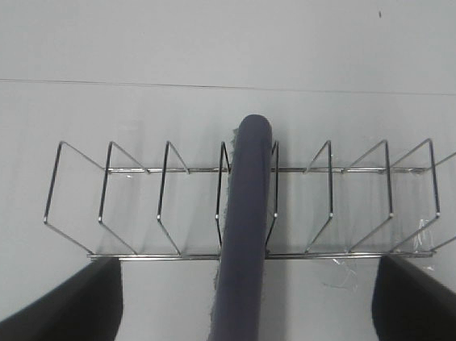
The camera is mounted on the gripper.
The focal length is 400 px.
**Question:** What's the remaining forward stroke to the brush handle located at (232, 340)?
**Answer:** 3.0 in

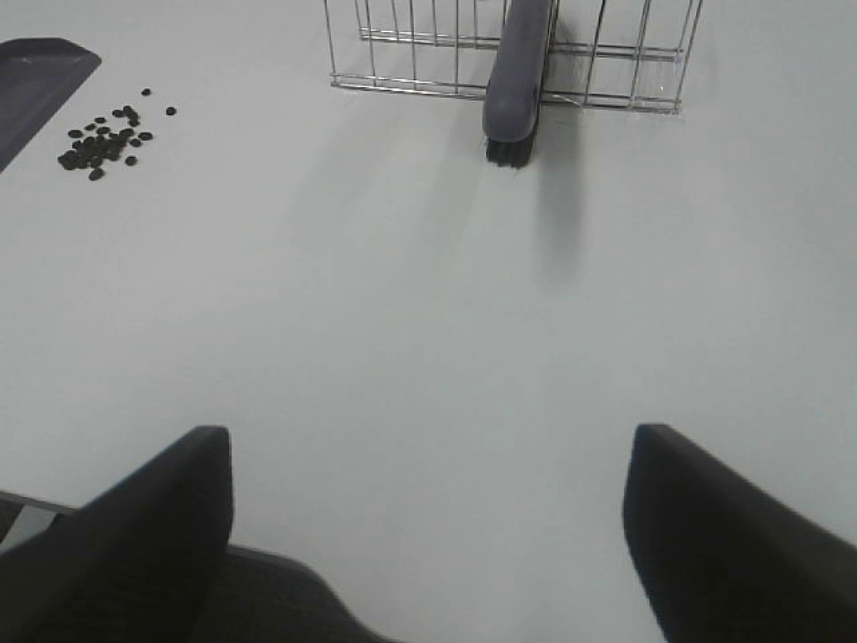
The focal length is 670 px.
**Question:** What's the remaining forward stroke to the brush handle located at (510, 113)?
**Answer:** 9.9 in

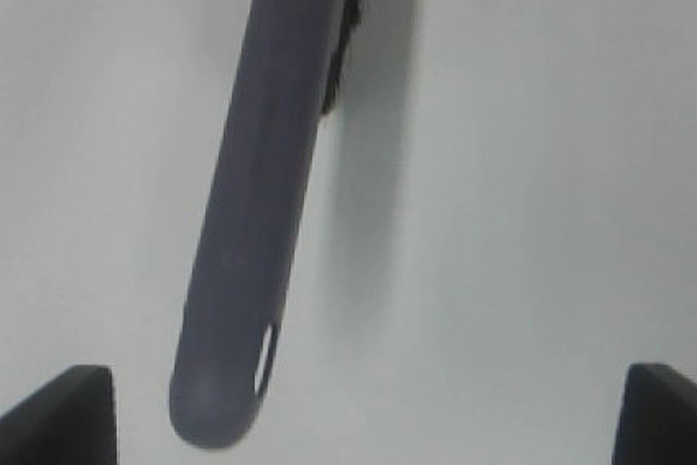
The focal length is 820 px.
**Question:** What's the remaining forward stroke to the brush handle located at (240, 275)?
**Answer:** 4.5 in

